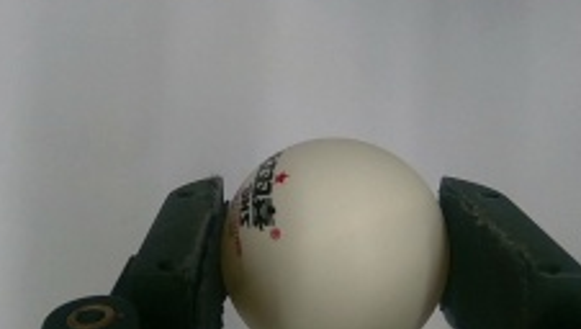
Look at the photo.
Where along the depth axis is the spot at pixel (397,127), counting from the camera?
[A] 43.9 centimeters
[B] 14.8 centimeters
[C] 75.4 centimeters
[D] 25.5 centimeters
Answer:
D
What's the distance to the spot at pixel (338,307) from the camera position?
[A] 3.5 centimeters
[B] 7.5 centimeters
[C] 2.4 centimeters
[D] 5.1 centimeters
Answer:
B
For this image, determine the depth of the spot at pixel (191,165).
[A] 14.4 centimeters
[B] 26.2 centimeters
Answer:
B
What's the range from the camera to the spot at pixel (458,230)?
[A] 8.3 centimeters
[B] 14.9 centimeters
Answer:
A
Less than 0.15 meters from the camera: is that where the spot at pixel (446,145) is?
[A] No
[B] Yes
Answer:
A
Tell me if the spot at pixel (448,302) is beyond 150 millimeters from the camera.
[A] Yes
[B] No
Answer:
B
